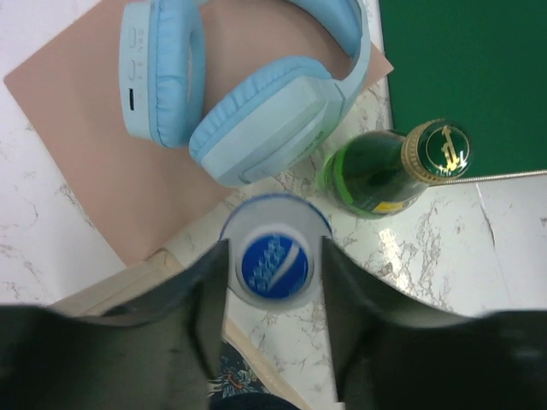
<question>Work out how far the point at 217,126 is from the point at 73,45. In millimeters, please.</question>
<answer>226</answer>
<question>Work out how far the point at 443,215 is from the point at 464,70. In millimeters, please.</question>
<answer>136</answer>
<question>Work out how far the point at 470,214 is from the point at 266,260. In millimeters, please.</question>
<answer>275</answer>
